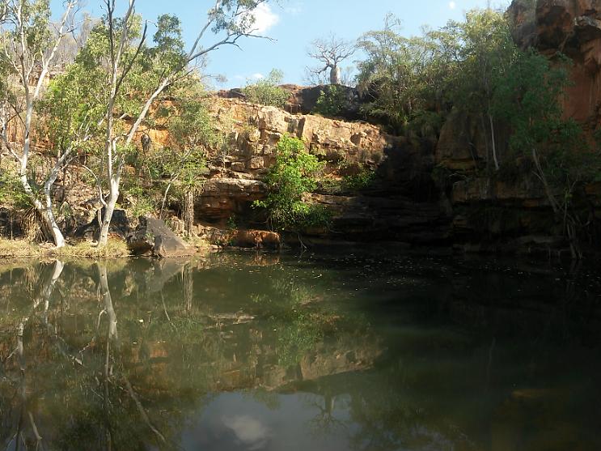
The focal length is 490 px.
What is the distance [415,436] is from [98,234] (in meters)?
18.4

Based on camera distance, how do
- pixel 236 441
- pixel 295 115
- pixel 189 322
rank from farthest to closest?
pixel 295 115 > pixel 189 322 > pixel 236 441

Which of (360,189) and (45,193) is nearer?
(45,193)

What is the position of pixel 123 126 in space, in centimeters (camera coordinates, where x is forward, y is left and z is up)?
(2270, 831, 463)

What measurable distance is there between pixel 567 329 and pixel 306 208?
15461 millimetres

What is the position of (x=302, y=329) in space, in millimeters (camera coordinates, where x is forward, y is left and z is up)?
(6973, -34, -1488)

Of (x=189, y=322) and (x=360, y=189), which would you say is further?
(x=360, y=189)

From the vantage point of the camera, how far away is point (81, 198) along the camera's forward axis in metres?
21.6

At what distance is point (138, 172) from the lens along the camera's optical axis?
866 inches

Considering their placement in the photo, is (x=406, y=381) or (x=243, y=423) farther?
(x=406, y=381)

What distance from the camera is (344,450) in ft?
11.2

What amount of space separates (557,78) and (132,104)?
52.7ft

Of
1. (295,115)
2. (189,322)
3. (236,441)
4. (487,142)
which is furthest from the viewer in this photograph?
(295,115)

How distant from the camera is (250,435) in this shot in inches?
141

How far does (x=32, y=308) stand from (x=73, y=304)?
65 centimetres

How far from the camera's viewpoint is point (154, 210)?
71.3 feet

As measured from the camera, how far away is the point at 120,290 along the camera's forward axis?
10.2m

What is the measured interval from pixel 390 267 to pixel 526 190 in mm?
8554

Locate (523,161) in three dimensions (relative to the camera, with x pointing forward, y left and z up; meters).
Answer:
(20.01, -9.18, 2.63)

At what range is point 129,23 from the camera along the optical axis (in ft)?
58.5

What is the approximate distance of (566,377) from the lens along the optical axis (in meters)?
4.88

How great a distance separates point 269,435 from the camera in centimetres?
362

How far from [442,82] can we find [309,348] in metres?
23.4
